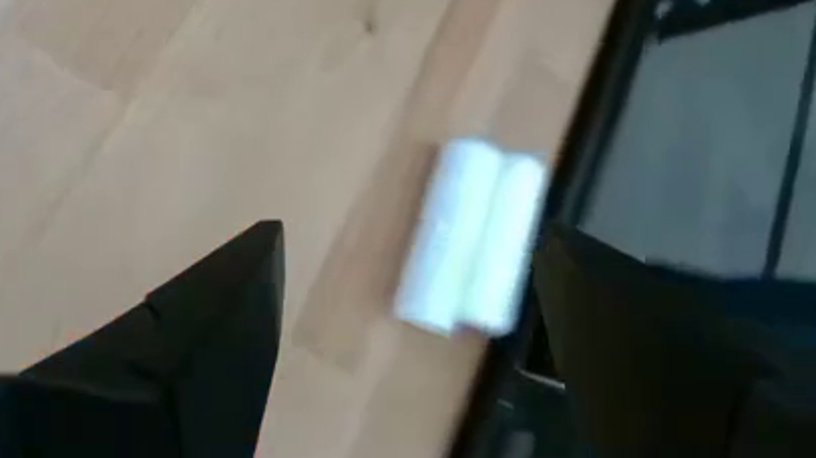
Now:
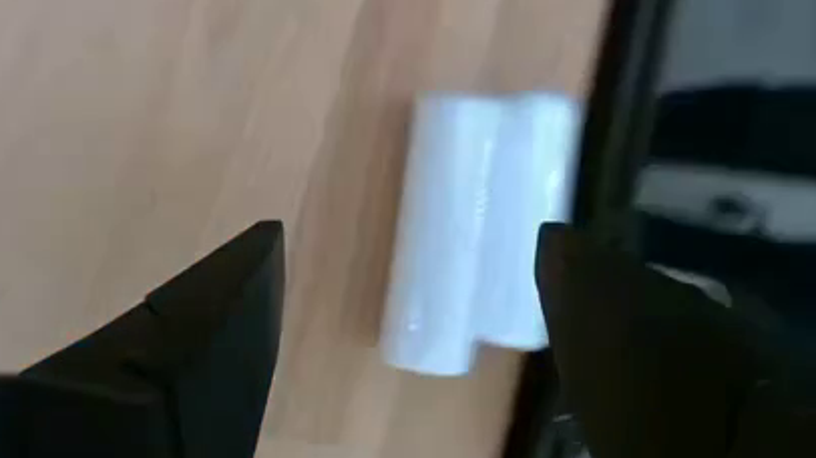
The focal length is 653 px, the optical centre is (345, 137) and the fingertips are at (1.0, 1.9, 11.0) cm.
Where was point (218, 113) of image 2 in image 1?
[318, 116]
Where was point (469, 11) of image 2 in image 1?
[483, 93]
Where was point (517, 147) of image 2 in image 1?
[504, 189]
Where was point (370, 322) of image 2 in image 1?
[388, 287]
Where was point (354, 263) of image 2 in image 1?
[384, 244]
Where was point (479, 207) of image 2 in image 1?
[475, 220]
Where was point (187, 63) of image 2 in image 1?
[306, 79]
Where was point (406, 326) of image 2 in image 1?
[413, 293]
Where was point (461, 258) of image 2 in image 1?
[457, 254]
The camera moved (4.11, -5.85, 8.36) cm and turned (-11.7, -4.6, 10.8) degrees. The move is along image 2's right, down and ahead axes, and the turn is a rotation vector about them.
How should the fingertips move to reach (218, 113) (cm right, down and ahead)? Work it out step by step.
Same point in image 1: (318, 116)
Lens distortion: small
Corrected for the turn = (318, 116) rotated by (11.7, 4.6, -10.8) degrees = (354, -19)
Shift in x = 354 - 218 = 136 px
Pixels from centre = 354 - 345 = 9 px
Depth = (focal length · move right - pixels from centre · move ahead) / shift = (653 · 4.11 - 9 · 8.36) / 136 = (2683.83 - 75.24) / 136 = 2608.59 / 136 = 19.2 cm
Right of the camera = (x - centre x) · depth / focal length = (218 - 345) · 19.2 / 653 = -3.7 cm
Down from the camera = (y - centre y) · depth / focal length = (113 - 137) · 19.2 / 653 = -0.7 cm
Offset = (right, down, depth) - fingertips = (-3.7, -0.7, 19.2) - (1.0, 1.9, 11.0) = (-4.7, -2.6, 8.2) cm
Between the fingers? no
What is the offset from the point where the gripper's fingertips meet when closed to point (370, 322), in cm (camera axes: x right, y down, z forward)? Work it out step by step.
Same point in image 1: (388, 287)
Lens distortion: small
Corrected for the turn = (388, 287) rotated by (11.7, 4.6, -10.8) degrees = (454, 137)
Shift in y = 137 - 322 = -185 px
Pixels from centre = 137 - 137 = 0 px
Depth = (focal length · move down - pixels from centre · move ahead) / shift = (653 · (-5.85) - 0 · 8.36) / (-185) = (-3820.05 - 0) / (-185) = -3820.05 / (-185) = 20.6 cm
Right of the camera = (x - centre x) · depth / focal length = (370 - 345) · 20.6 / 653 = 0.8 cm
Down from the camera = (y - centre y) · depth / focal length = (322 - 137) · 20.6 / 653 = 5.8 cm
Offset = (right, down, depth) - fingertips = (0.8, 5.8, 20.6) - (1.0, 1.9, 11.0) = (-0.2, 3.9, 9.6) cm
Between the fingers? no
